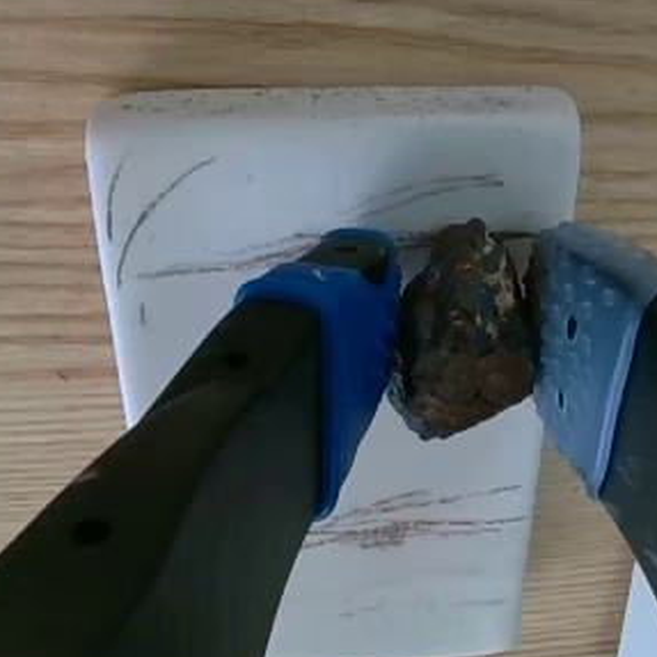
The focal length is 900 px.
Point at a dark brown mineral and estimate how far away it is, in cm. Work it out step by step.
Location: (463, 339)
Edges: (399, 329), (534, 329)
Size in the image = 534 − 399 = 135 px
True size ≈ 2.0 cm
Depth = focal length × true size ÷ size in the image = 900 × 2.0 ÷ 135 = 13.3 cm
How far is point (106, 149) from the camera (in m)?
0.110
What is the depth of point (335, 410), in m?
0.115
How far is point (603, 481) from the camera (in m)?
0.122
